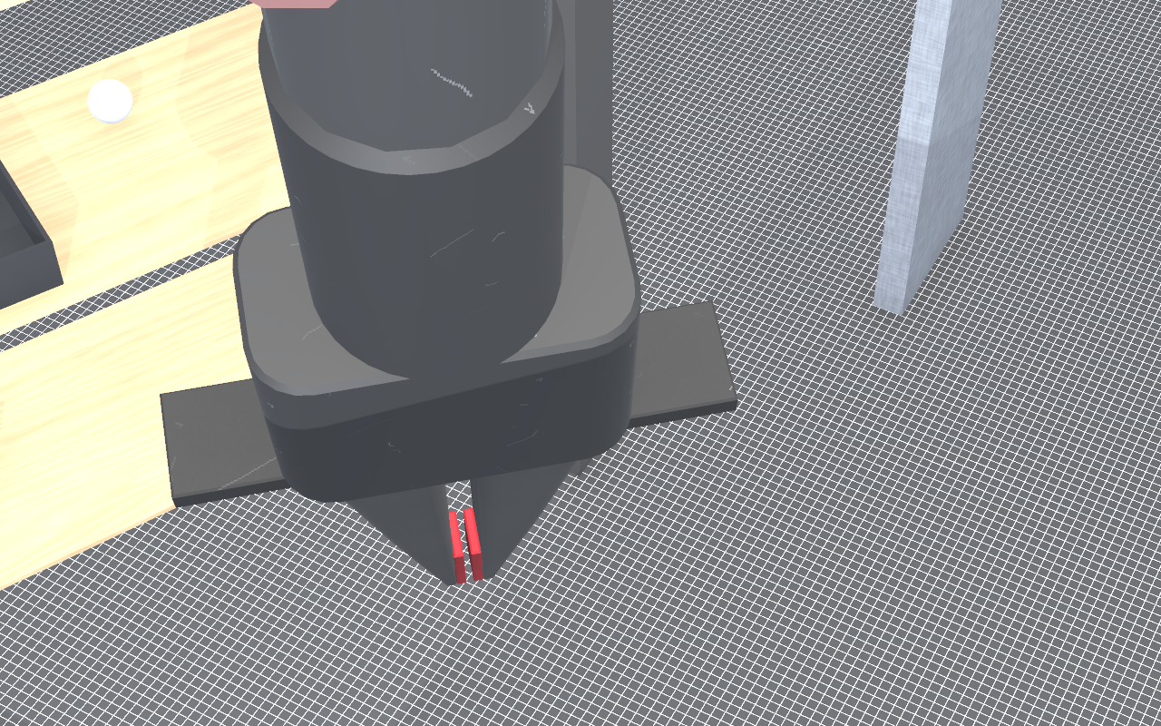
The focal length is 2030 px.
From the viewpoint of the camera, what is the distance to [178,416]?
412 millimetres

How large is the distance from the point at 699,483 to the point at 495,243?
5.411 ft

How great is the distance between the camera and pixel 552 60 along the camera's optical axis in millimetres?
299

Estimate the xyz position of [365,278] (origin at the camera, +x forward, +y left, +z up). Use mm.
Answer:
(324, 34, 14)

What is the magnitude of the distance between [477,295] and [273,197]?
1.476 meters

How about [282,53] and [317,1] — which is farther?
[282,53]

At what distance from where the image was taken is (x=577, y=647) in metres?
1.830

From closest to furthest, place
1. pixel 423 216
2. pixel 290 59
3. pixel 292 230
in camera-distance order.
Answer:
pixel 290 59 < pixel 423 216 < pixel 292 230

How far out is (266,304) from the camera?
0.364m

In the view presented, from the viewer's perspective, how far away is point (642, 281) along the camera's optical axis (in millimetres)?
2139

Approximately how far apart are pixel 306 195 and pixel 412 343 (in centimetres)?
4.0

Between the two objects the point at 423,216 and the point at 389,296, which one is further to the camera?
the point at 389,296

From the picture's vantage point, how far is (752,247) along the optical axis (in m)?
2.173

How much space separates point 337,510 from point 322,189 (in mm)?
1652

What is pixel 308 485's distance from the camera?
15.59 inches

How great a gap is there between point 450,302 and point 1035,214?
195.0cm

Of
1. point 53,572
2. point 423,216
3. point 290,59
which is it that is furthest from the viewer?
point 53,572

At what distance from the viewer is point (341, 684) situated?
1805 millimetres

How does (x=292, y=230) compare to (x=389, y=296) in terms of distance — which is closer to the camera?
(x=389, y=296)

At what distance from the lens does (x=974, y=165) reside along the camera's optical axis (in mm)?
2258

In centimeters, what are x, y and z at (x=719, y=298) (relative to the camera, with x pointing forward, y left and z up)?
(212.3, -14.5, 6.8)

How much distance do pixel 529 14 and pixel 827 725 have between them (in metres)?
1.555

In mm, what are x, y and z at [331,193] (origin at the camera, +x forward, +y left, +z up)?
(304, 37, 25)
